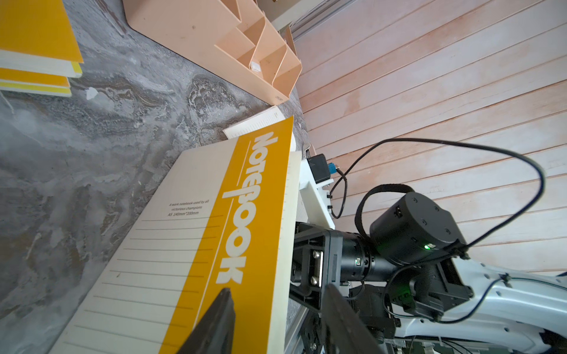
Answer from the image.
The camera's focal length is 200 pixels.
Query: how far left right up down to get on the yellow-striped cover @ (245, 229)
A: 21 millimetres right, then 4 millimetres up
B: 21 millimetres left, then 4 millimetres up
Result: B
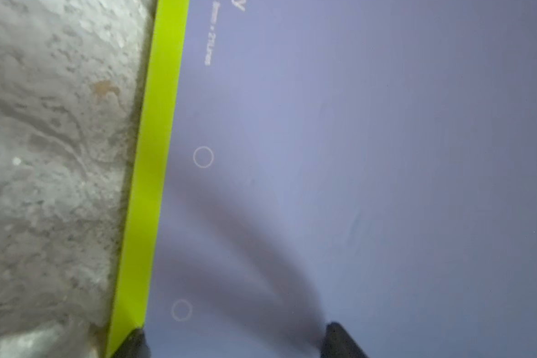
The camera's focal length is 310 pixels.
Query: how far left right up down to get on the purple cover @ (422, 121)
A: 58 millimetres left, then 56 millimetres up
B: 58 millimetres left, then 56 millimetres down
C: 58 millimetres right, then 56 millimetres up
D: 58 millimetres right, then 56 millimetres down
Result: C
